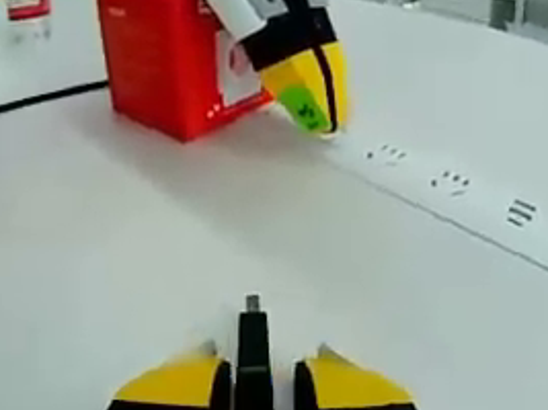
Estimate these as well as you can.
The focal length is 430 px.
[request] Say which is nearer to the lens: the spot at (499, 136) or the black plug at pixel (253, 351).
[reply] The black plug at pixel (253, 351), I think.
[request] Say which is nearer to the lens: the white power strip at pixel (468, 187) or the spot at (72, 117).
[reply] The white power strip at pixel (468, 187), I think.
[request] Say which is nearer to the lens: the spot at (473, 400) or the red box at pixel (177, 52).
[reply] The spot at (473, 400), I think.
